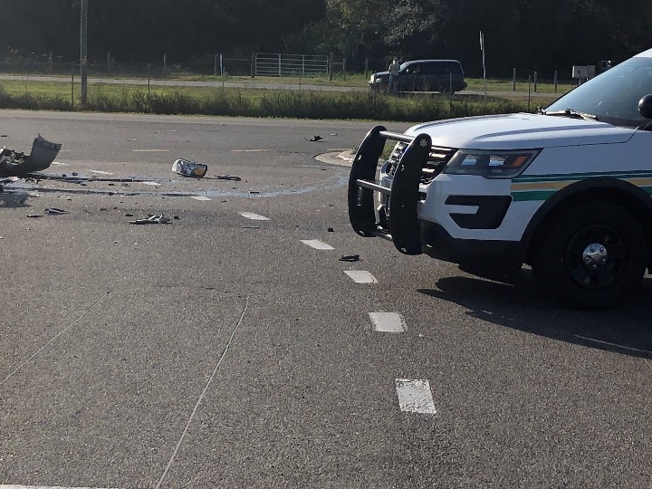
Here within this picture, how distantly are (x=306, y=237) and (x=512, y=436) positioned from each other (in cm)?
651

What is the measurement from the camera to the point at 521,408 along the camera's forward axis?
655cm

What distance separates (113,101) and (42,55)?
37828 millimetres

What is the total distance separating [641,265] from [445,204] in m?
1.42

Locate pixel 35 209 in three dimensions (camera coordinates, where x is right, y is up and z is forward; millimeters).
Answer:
(-3167, 382, 14182)

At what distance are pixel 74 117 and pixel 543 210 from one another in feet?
90.5

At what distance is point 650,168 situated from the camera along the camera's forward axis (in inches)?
351

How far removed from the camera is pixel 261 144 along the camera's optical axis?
25.8m

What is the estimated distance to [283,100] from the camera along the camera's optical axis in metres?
41.2

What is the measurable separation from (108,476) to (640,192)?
16.0 ft

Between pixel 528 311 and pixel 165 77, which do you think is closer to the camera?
pixel 528 311

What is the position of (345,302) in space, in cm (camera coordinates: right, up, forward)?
(14, -41, 925)

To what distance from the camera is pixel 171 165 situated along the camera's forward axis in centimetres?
2046

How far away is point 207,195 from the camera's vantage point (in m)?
15.9

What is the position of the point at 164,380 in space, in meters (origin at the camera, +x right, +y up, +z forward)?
(-0.85, -0.72, 6.89)

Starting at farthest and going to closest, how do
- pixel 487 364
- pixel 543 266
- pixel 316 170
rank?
1. pixel 316 170
2. pixel 543 266
3. pixel 487 364

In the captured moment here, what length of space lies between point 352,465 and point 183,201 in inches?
392

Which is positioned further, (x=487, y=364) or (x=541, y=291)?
(x=541, y=291)

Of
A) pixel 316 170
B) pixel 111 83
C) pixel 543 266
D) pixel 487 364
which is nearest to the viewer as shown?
pixel 487 364

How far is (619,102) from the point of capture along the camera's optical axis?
959cm

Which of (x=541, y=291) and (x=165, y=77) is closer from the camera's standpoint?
(x=541, y=291)

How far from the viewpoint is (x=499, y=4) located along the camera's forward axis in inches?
2992

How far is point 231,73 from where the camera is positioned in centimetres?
7012
